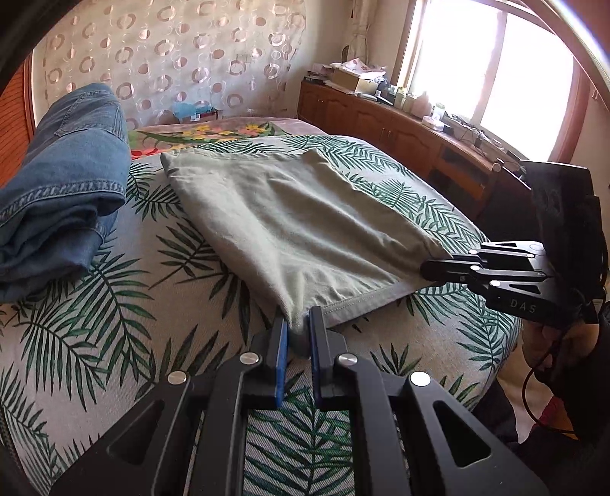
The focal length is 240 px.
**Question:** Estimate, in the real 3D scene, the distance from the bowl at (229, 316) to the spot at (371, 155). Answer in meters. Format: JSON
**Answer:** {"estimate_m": null}

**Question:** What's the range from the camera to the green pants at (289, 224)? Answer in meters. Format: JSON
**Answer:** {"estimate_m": 0.201}

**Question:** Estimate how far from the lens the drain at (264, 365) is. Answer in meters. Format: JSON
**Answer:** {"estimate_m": null}

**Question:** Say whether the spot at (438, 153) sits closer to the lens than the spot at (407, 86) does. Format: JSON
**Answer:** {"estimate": true}

